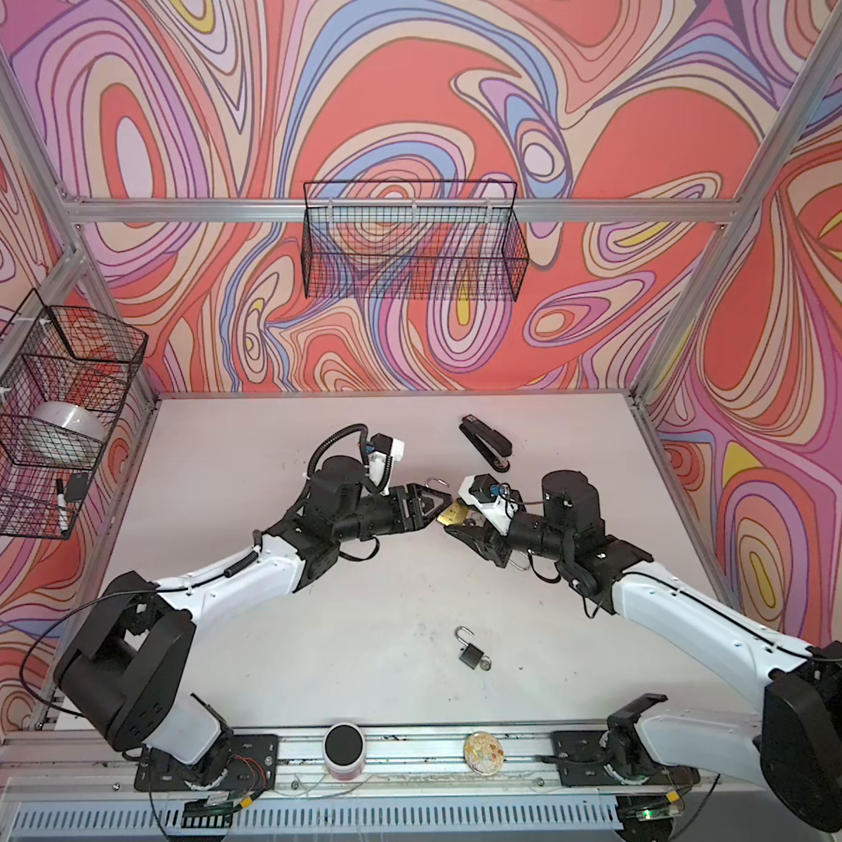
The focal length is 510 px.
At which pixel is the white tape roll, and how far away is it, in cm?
(69, 433), 70.7 cm
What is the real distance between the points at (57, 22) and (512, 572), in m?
1.11
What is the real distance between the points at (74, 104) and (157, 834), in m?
1.08
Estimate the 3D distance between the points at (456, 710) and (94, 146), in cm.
108.5
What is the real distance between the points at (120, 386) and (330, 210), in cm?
46.4
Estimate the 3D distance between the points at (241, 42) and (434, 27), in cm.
28.9
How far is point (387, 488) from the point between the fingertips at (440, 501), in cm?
11.0
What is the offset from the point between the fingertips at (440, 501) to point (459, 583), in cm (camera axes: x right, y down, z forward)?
5.3, 16.5, 13.9
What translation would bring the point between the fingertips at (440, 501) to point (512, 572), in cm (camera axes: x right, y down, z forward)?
15.2, 14.9, 15.4
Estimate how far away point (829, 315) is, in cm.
76.1
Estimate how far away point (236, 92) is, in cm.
81.4
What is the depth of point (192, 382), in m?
1.25
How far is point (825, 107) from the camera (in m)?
0.79
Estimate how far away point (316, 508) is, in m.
0.66
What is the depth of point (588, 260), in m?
1.04
